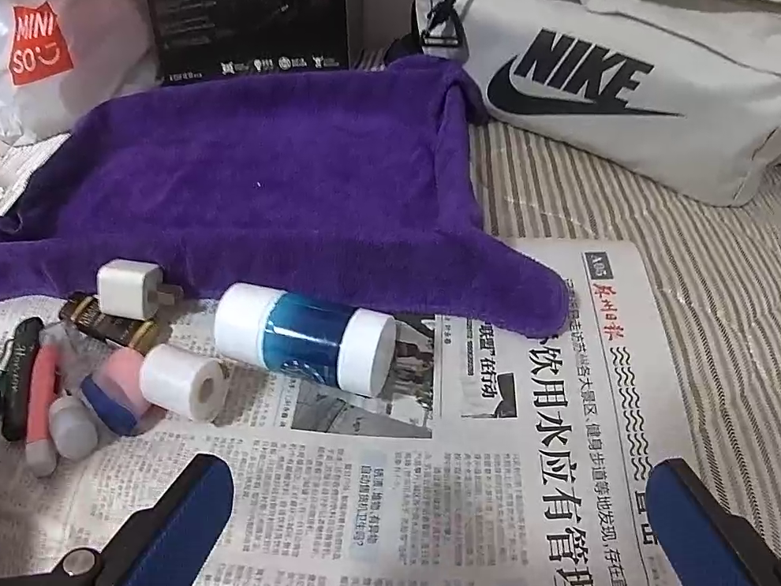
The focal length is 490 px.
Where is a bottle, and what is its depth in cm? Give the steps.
Pixel: (322, 341)
Edges: (294, 375), (313, 299)
Size in the image = √((313 − 294)² + (375 − 299)²) = 78 px
True size ≈ 3.3 cm
Distance = focal length × true size ÷ size in the image = 490 × 3.3 ÷ 78 = 20.7 cm
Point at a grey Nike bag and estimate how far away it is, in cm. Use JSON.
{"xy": [611, 31], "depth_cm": 26.8}
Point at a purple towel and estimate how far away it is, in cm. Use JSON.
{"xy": [322, 184], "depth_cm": 30.0}
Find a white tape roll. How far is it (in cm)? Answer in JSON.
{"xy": [186, 384], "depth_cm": 17.9}
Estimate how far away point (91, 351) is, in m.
0.217
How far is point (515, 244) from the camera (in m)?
0.273
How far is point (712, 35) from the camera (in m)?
0.244
